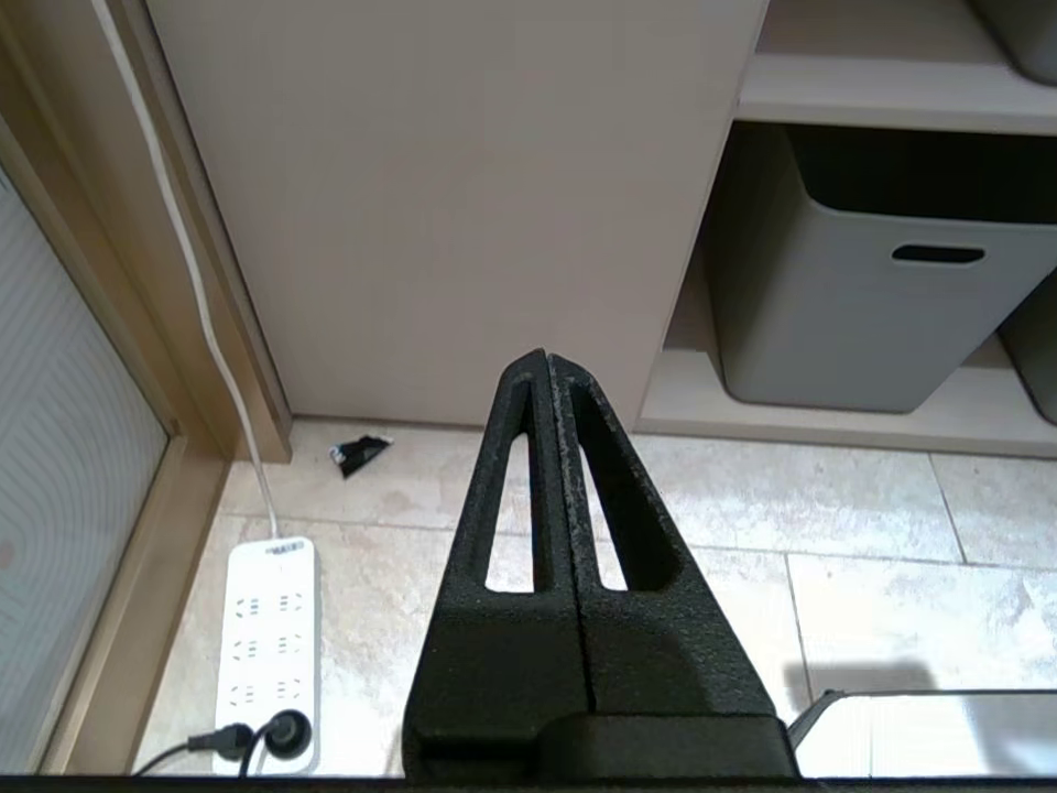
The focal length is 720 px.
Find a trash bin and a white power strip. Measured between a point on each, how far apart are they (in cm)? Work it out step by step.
Trash bin: at (887, 232), depth ≈ 60.7 cm
White power strip: at (267, 684), depth ≈ 65.7 cm
Gap in the image plane ≈ 67.5 cm
Depth gap = 65.7 − 60.7 = 5.0 cm
Total distance = √(gap in the image plane² + depth gap²) = √(67.5² + 5.0²) = 67.7 cm
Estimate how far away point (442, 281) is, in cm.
65.2
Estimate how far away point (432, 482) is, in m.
0.82
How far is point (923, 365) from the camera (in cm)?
74.6
